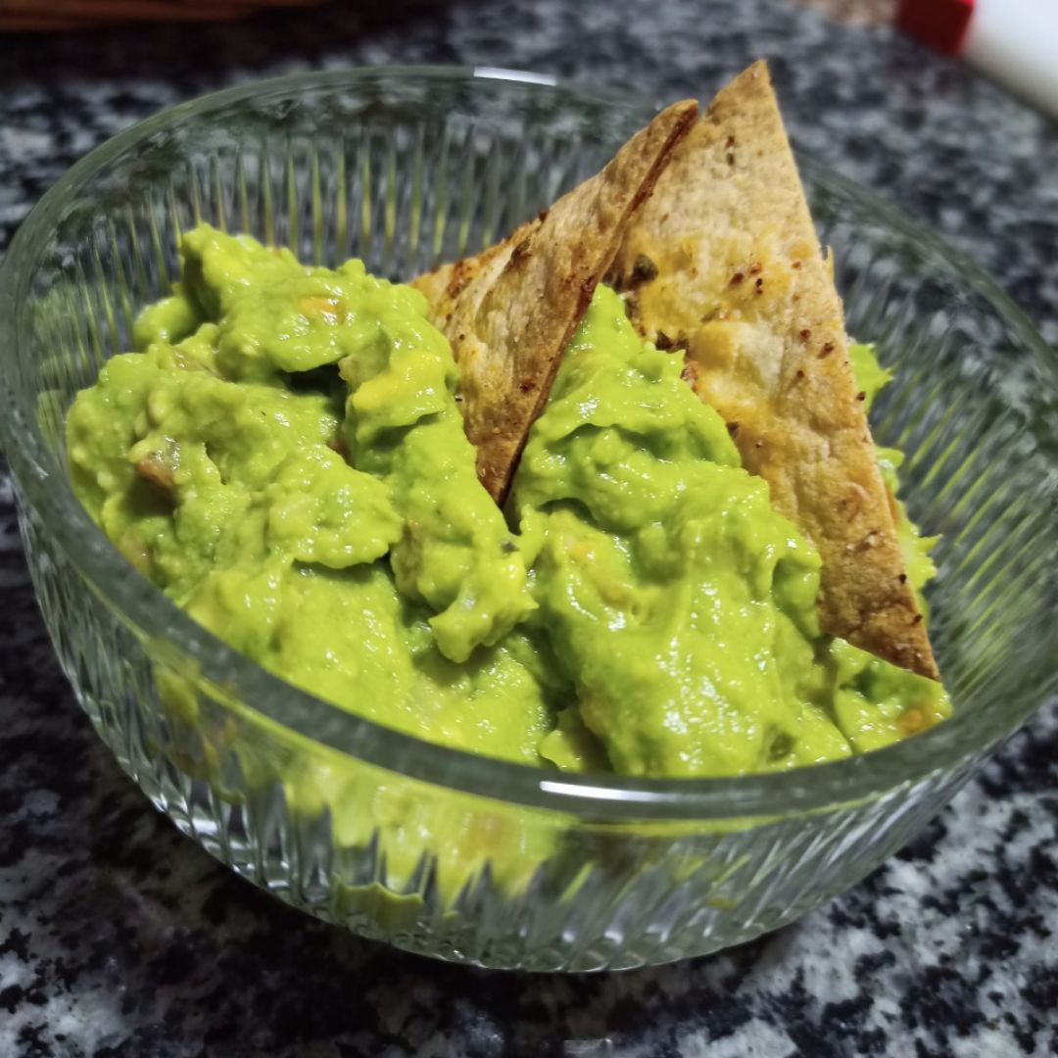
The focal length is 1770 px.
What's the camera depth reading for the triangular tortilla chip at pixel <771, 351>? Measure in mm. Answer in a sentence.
The camera is 198mm from the triangular tortilla chip at pixel <771, 351>.

